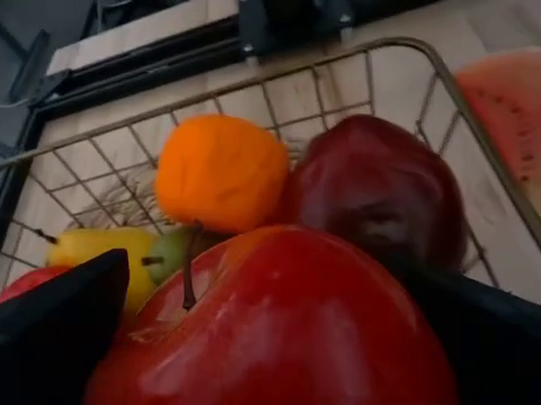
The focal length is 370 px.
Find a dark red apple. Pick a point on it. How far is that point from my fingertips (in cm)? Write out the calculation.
Where the fingertips would meet: at (262, 269), depth: about 11.0 cm
Dark red apple: at (379, 185), depth: about 14.8 cm
Forward = object depth - fingertip depth = 14.8 - 11.0 = 3.8 cm
Right of the fingertips: about 5.1 cm
Down from the fingertips: about -2.7 cm
Distance = sqrt(forward^2 + right^2 + down^2) = sqrt(3.8^2 + 5.1^2 + (-2.7)^2) = 6.9 cm
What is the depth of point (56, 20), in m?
2.76
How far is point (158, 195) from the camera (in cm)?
18.9
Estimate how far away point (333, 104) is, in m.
0.36
